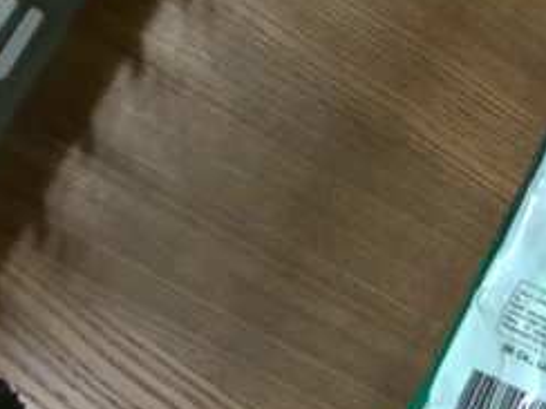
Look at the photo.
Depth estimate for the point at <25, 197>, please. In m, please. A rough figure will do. 0.31 meters
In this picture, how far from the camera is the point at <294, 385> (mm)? 292 millimeters
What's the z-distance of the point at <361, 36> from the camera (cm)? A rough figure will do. 29 centimeters
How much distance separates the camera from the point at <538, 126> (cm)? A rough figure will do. 28 centimeters
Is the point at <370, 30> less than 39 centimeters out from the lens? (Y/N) Y
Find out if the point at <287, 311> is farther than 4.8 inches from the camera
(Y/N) Y
